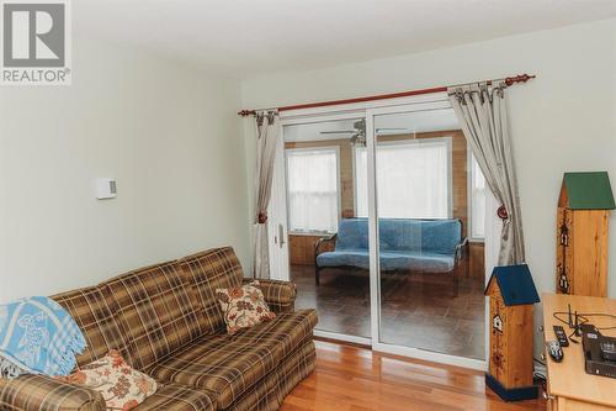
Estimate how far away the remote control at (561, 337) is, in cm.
193.8
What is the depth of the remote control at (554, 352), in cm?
180.1
